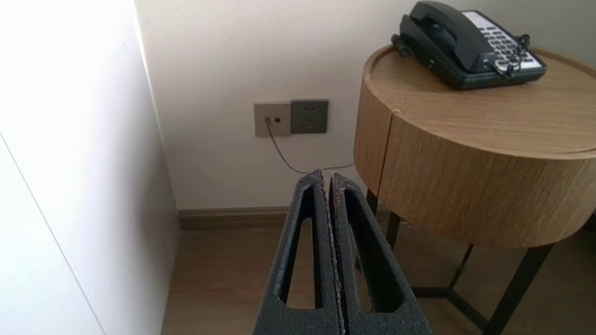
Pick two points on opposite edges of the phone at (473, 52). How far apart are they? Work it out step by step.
Actual size ≈ 23.7 cm
Opposite edges: (402, 18), (530, 81)
Apparent size = √((530 - 402)² + (81 - 18)²) = 143 px
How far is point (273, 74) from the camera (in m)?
0.909
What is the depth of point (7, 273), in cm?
38.7
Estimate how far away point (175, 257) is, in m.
1.140
